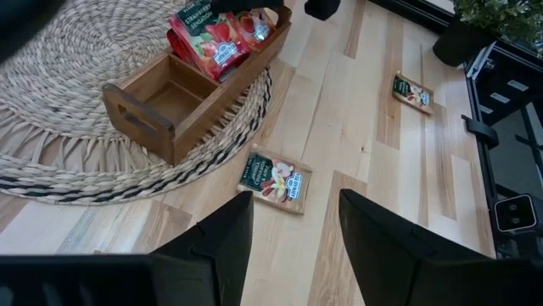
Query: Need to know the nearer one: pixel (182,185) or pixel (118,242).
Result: Pixel (118,242).
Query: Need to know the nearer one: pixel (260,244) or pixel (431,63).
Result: Pixel (260,244).
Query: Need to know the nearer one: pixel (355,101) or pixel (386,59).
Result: Pixel (355,101).
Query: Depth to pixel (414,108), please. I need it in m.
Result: 0.440 meters.
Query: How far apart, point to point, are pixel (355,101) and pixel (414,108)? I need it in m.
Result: 0.110 meters.
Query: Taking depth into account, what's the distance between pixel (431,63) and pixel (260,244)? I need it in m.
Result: 0.483 meters.
